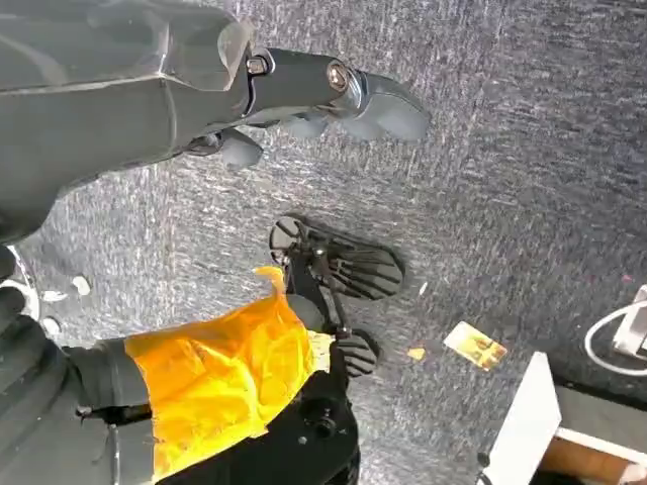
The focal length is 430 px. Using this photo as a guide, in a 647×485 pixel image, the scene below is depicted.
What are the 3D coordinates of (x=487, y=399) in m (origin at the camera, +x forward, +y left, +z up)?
(0.726, -0.276, -0.264)

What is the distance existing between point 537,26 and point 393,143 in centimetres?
22.7

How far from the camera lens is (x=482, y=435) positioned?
2.477ft

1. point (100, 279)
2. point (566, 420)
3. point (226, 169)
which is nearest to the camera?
point (566, 420)

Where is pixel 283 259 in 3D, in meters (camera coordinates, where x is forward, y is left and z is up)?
(0.685, 0.063, -0.026)

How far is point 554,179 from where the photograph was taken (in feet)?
1.899

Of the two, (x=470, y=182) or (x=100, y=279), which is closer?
(x=470, y=182)

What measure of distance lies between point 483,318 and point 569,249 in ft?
0.535

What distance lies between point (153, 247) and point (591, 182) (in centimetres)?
76.6

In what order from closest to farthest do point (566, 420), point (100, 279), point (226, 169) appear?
point (566, 420) → point (226, 169) → point (100, 279)

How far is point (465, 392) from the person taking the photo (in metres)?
0.736

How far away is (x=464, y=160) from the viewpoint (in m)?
0.611

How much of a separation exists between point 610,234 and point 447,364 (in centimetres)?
31.6

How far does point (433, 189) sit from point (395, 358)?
309mm

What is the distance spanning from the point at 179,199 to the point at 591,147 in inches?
26.19

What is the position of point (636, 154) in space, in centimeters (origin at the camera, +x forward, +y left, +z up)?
(53.7, -38.8, 11.0)

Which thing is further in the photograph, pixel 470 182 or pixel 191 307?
pixel 191 307

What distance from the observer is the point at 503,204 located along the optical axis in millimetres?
612

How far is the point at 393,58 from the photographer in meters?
0.597

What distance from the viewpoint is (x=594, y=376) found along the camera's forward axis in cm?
64.5

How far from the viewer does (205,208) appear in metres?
0.794

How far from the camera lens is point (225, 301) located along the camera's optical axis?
85.6 centimetres
